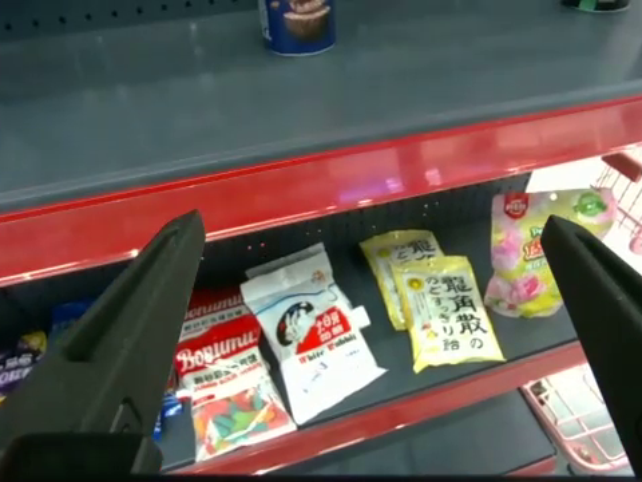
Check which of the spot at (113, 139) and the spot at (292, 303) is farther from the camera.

spot at (292, 303)

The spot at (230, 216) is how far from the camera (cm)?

27.2

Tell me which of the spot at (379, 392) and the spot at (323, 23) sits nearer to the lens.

spot at (323, 23)

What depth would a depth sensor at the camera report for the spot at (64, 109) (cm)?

33.8

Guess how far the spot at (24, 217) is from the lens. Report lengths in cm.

25.1

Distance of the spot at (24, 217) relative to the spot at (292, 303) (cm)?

42.5

